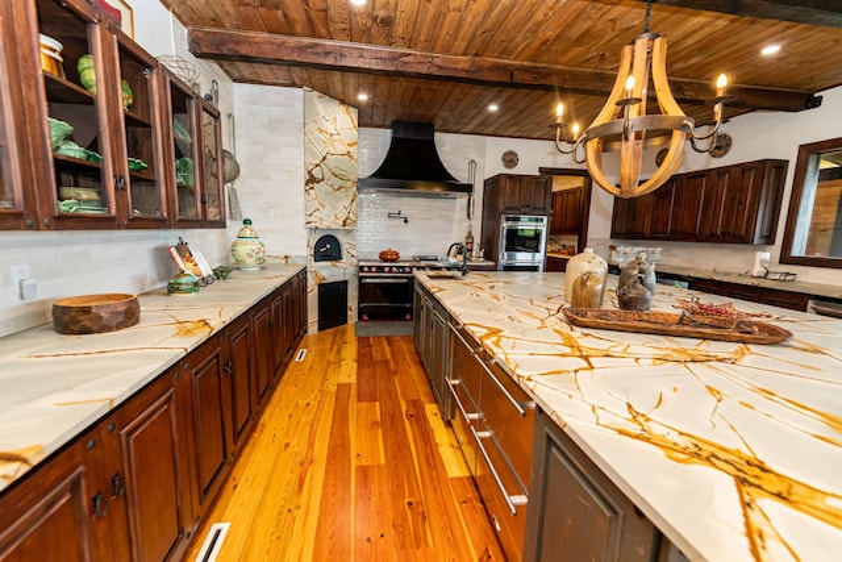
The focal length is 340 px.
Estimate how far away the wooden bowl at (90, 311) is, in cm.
129.0
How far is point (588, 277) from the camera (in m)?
1.802
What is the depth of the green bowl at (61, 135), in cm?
115.7
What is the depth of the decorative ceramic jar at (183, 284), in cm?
203.7
